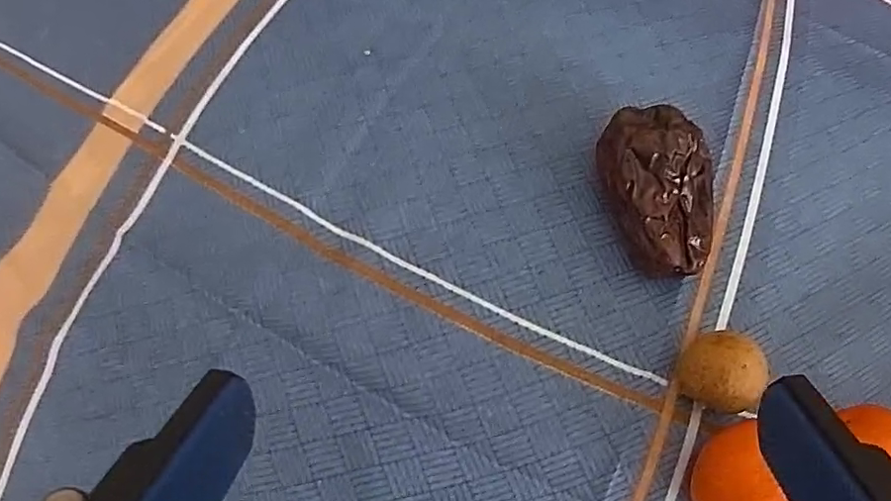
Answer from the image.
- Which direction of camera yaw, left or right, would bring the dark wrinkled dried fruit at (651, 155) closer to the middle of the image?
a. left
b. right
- b.
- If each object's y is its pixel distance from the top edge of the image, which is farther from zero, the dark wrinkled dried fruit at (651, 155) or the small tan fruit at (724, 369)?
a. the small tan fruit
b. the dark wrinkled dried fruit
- a.
